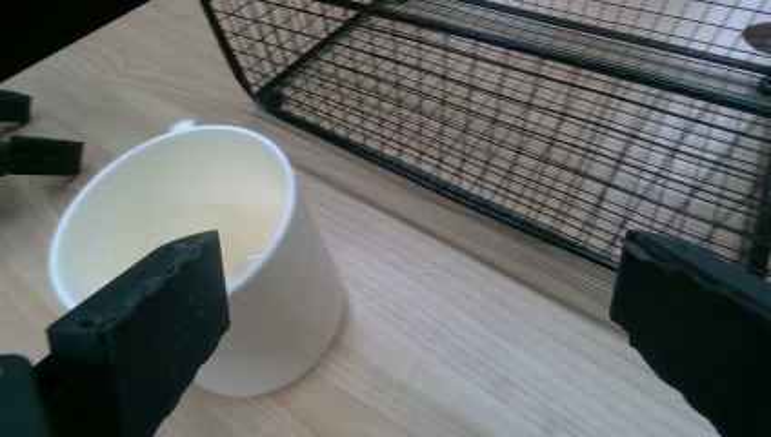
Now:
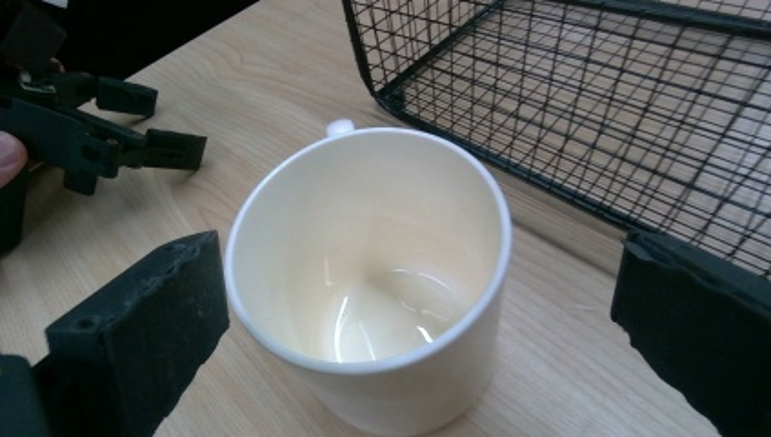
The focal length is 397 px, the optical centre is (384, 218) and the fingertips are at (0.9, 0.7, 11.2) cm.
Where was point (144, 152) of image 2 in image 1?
[8, 159]
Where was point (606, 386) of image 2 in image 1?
[434, 334]
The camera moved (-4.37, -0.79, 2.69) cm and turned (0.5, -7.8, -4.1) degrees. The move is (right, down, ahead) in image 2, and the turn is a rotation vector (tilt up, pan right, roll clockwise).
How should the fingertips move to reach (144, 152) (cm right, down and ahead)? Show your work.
Match in image 1: (8, 159)
Lens distortion: small
Corrected for the turn = (8, 159) rotated by (-0.5, 7.8, 4.1) degrees = (104, 147)
Parallax in x = 104 − 144 = -40 px
Pixels from centre = 104 − 384 = -280 px
Depth = (focal length × move right − pixels from centre × move ahead) / parallax = (397 × (-4.37) − (-280) × 2.69) / (-40) = (-1734.89 − (-753.2)) / (-40) = -981.69 / (-40) = 24.5 cm
Right of the camera ≈ -15.0 cm
Down from the camera ≈ -4.1 cm
From the fingertips = (right, down, depth) − fingertips = (-15.0, -4.1, 24.5) − (0.9, 0.7, 11.2) = (-15.9, -4.8, 13.3) cm
Between the fingers? no
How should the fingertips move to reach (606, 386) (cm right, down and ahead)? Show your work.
Match in image 1: (434, 334)
Lens distortion: small
Corrected for the turn = (434, 334) rotated by (-0.5, 7.8, 4.1) degrees = (481, 346)
Parallax in x = 481 − 606 = -125 px
Pixels from centre = 481 − 384 = 97 px
Depth = (focal length × move right − pixels from centre × move ahead) / parallax = (397 × (-4.37) − 97 × 2.69) / (-125) = (-1734.89 − 260.93) / (-125) = -1995.82 / (-125) = 16.0 cm
Right of the camera = (x − centre x) × depth / focal length = (606 − 384) × 16.0 / 397 = 8.9 cm
Down from the camera = (y − centre y) × depth / focal length = (386 − 218) × 16.0 / 397 = 6.8 cm
From the fingertips = (right, down, depth) − fingertips = (8.9, 6.8, 16.0) − (0.9, 0.7, 11.2) = (8.0, 6.1, 4.8) cm
Between the fingers? no
